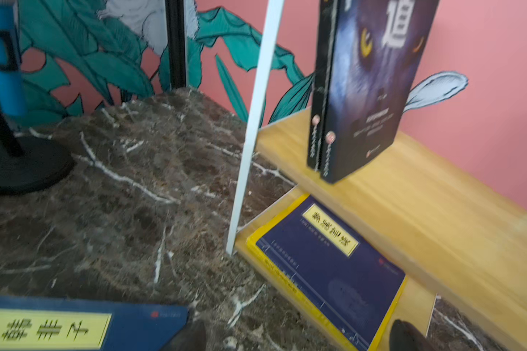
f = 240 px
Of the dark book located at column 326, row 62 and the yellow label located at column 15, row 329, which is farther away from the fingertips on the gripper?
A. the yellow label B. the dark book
A
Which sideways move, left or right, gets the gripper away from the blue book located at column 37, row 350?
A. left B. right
B
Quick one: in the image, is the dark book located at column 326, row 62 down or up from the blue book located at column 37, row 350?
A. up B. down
A
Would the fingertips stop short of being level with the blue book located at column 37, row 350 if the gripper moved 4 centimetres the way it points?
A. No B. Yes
B
